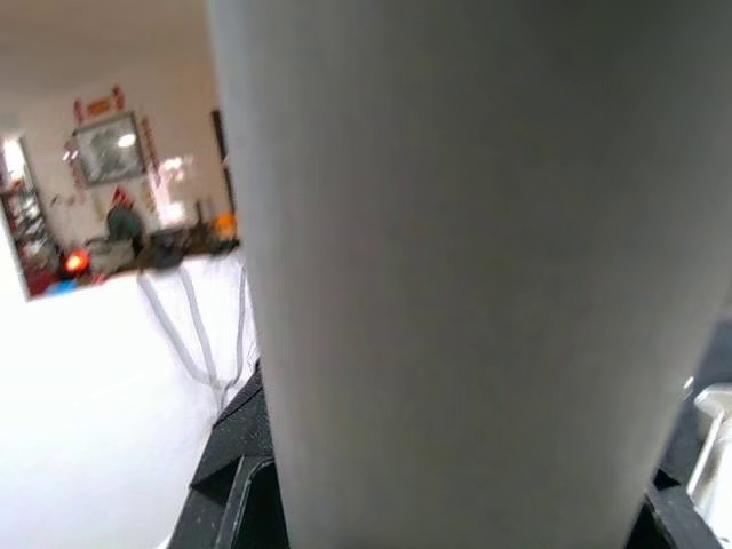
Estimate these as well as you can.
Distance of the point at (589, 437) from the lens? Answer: 0.053 metres
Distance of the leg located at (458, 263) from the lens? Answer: 0.047 metres
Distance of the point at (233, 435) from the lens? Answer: 0.073 metres
